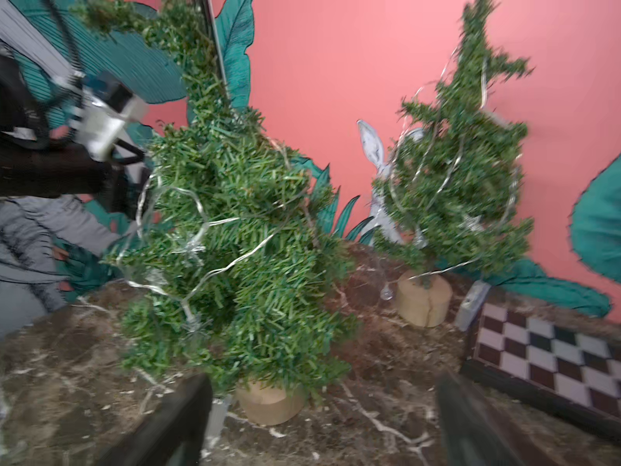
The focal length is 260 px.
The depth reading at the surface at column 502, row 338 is 39.8 centimetres.
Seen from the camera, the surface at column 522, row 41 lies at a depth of 41.3 centimetres.
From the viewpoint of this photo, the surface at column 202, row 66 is 19.3 centimetres away.
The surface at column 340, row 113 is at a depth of 63.7 centimetres.
